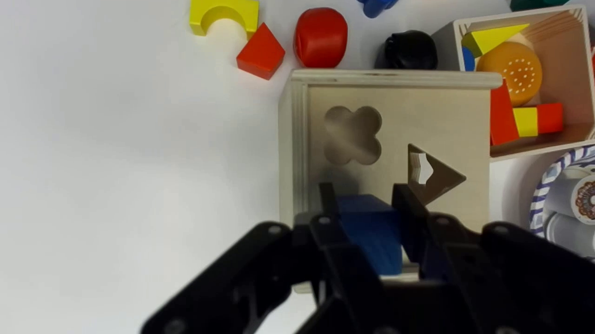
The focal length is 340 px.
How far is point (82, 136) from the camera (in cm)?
32.2
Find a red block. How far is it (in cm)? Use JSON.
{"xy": [259, 58], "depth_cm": 30.3}
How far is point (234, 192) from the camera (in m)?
0.340
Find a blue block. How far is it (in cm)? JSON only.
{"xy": [368, 216], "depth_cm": 15.6}
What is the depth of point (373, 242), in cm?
15.4
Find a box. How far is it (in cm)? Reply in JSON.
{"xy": [554, 35], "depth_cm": 34.5}
